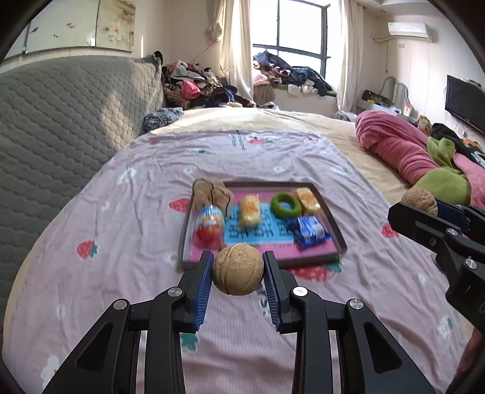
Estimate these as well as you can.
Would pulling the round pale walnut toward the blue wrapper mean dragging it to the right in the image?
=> Yes.
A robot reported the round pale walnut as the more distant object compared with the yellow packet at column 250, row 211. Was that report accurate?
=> No.
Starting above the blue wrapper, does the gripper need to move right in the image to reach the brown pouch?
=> No.
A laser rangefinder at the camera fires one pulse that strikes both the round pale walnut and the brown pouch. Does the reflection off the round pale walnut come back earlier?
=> Yes.
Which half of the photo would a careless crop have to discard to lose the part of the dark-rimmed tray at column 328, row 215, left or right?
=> Right.
